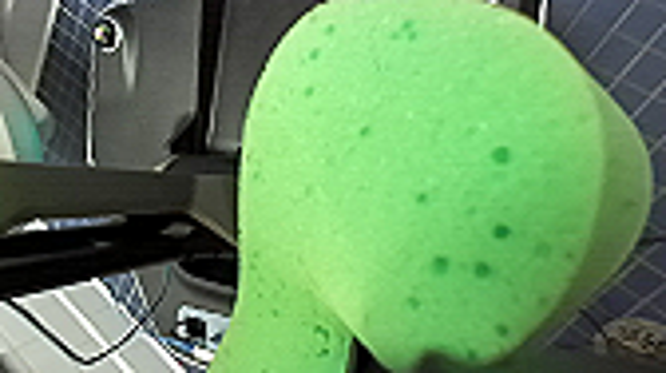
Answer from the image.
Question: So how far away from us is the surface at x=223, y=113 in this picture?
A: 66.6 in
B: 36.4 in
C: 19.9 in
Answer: C

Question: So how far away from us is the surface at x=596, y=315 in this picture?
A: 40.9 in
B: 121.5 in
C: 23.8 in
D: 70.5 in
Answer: C

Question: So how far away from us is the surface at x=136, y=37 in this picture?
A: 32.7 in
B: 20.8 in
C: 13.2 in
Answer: B

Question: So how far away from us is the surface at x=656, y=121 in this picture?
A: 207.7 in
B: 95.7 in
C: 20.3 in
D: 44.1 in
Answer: C

